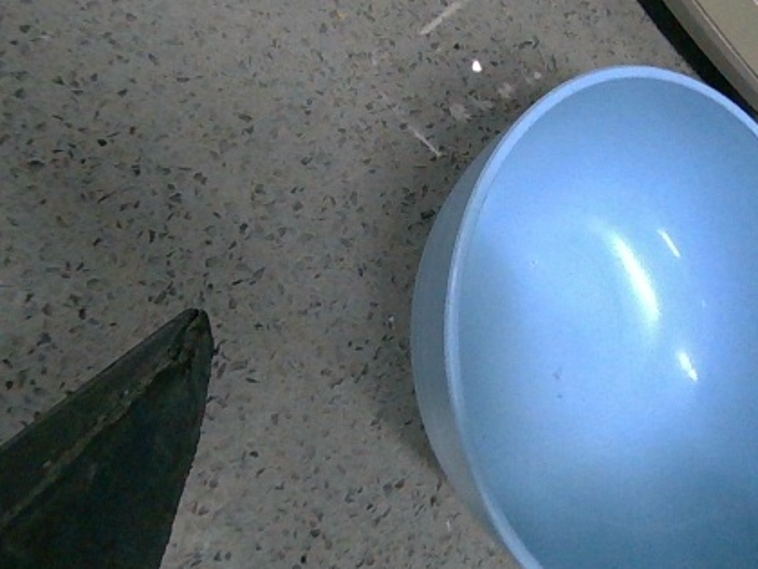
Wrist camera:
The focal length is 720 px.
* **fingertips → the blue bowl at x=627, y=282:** 147 millimetres.
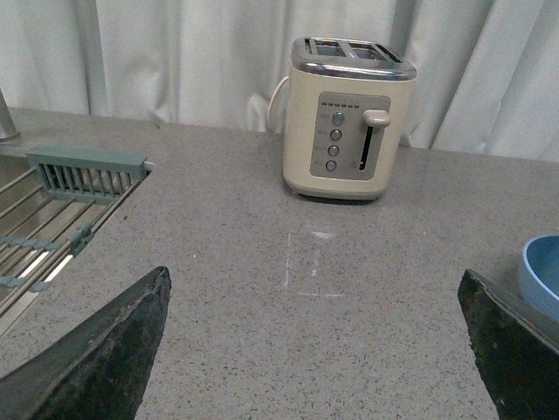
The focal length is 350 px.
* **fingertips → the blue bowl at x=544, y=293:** 303 millimetres.
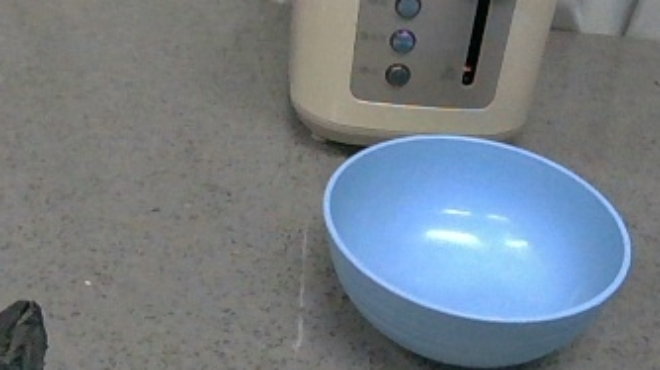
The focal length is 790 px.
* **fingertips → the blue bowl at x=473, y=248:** 325 millimetres.
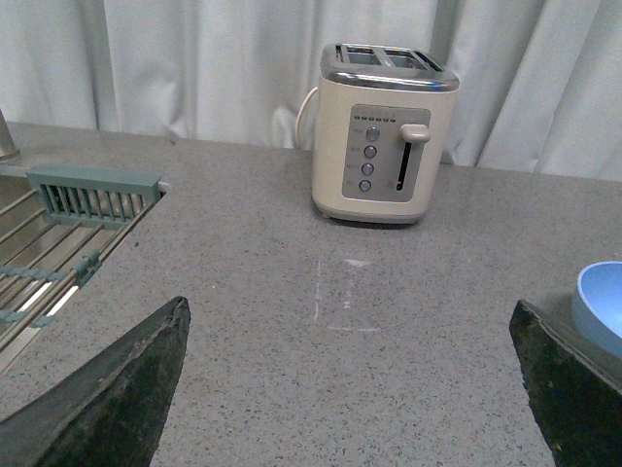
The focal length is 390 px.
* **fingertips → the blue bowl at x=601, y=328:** 303 millimetres.
